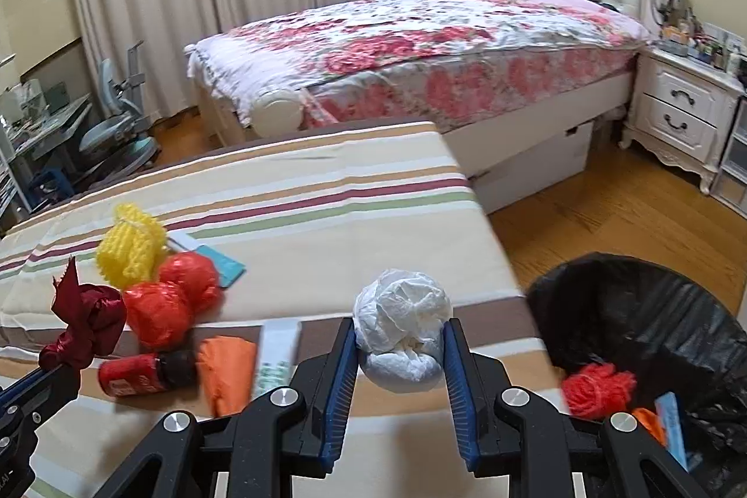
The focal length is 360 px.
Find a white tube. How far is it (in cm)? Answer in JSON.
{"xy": [278, 349], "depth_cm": 18.2}
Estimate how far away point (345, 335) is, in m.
0.108
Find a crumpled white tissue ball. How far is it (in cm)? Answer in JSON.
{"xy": [403, 326], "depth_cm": 11.0}
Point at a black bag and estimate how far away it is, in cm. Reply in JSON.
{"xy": [670, 326], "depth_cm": 27.5}
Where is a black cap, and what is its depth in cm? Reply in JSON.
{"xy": [181, 368], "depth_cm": 16.1}
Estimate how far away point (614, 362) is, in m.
0.305
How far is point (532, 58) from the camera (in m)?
0.868
